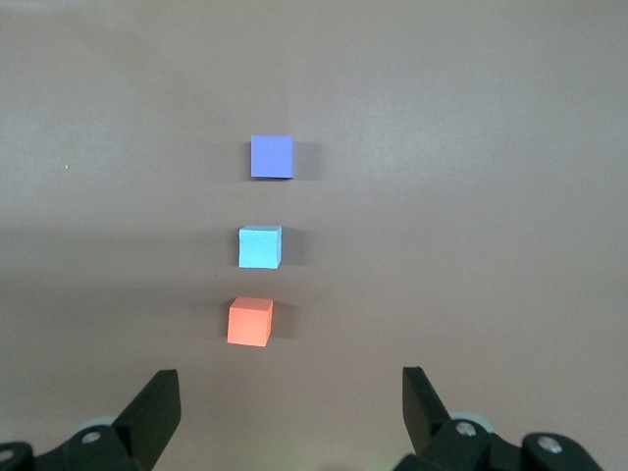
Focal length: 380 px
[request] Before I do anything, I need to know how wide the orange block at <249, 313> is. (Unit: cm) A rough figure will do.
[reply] 7 centimeters
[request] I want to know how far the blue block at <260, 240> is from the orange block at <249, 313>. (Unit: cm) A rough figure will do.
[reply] 12 centimeters
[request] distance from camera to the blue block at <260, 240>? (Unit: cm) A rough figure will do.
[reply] 57 centimeters
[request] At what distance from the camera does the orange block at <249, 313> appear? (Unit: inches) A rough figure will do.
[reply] 24 inches
